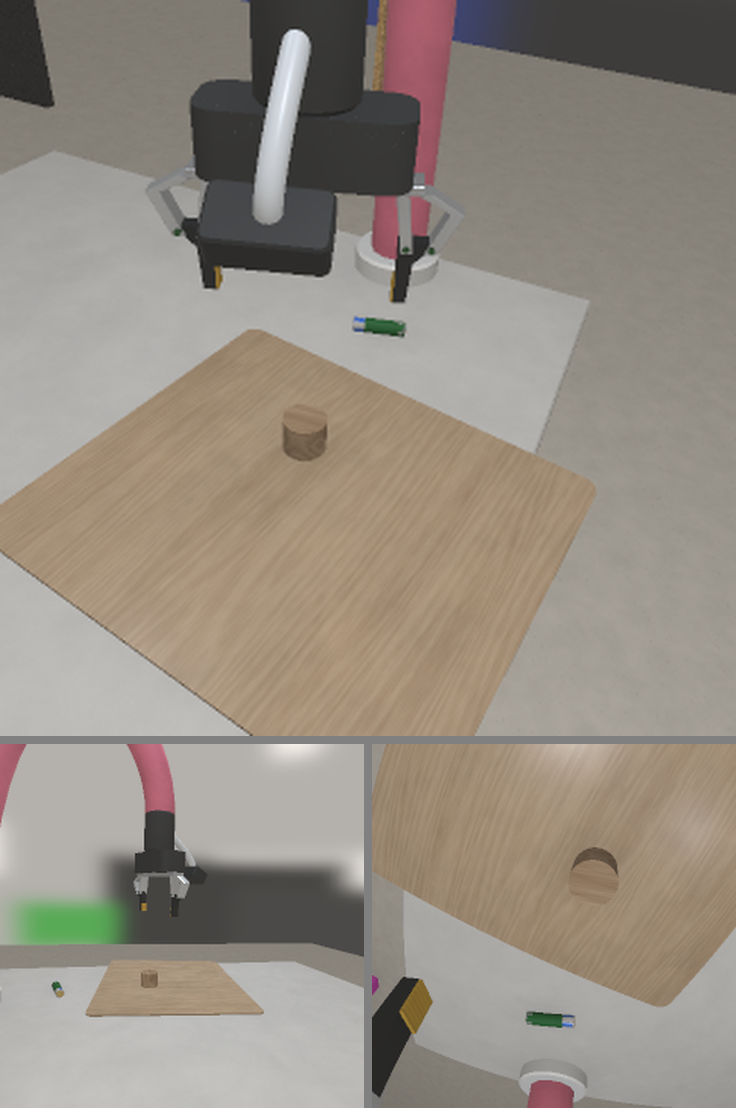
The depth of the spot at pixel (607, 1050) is 34 cm.
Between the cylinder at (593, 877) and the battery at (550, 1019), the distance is 17 cm.
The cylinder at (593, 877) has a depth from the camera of 20 cm.
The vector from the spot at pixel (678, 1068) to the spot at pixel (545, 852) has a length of 32 cm.
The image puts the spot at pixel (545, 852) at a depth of 22 cm.
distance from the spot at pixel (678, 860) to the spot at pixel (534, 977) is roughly 17 cm
